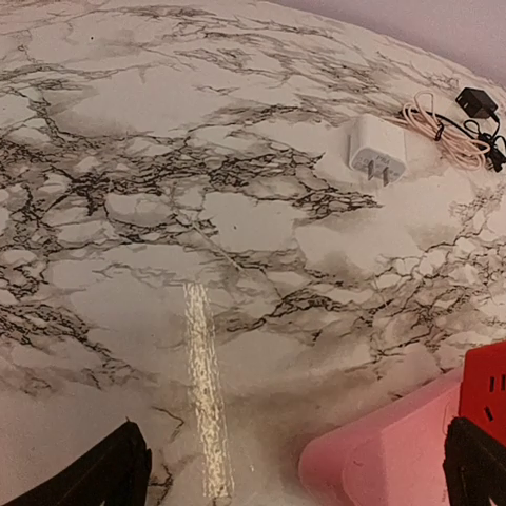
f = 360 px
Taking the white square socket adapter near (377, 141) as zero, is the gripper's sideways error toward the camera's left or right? Left
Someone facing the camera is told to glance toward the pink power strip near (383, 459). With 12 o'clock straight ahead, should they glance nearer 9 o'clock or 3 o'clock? 9 o'clock
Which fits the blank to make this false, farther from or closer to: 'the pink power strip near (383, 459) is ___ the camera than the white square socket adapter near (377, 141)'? Farther from
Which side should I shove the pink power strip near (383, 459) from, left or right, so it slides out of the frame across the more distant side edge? Right
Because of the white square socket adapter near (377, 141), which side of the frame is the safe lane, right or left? Left
